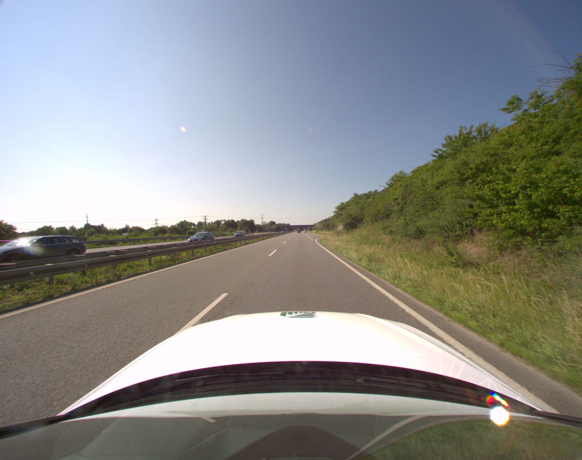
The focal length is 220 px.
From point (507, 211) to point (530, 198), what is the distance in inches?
48.7

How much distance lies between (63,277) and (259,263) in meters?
6.54

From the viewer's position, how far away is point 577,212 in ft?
17.9

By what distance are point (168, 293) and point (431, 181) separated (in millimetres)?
13370

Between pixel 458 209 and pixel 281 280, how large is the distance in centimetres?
827

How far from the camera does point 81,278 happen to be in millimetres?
6621

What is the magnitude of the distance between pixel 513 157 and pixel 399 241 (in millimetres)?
6819

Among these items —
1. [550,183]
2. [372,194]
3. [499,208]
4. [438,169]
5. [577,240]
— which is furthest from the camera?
[372,194]

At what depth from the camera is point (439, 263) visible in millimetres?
8311

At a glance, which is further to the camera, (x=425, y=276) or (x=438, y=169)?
(x=438, y=169)

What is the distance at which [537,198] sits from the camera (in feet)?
19.5

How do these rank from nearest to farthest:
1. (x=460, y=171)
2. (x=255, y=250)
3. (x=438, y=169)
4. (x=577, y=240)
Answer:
(x=577, y=240) < (x=460, y=171) < (x=438, y=169) < (x=255, y=250)

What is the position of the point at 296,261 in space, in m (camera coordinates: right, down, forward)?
(0.09, 1.57, 10.61)

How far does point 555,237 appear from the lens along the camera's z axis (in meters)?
5.78

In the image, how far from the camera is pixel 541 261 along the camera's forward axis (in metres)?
4.76

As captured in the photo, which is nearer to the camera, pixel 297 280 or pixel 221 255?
pixel 297 280

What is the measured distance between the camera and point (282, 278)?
690 centimetres

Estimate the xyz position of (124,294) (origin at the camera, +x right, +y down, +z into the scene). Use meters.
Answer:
(-4.23, 1.60, 5.38)

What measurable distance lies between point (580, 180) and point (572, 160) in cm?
95

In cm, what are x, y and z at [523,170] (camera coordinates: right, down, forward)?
(678, -171, 647)

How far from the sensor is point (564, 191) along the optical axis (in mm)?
5451

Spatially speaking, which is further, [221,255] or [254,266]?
[221,255]

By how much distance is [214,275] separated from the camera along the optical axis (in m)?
7.51
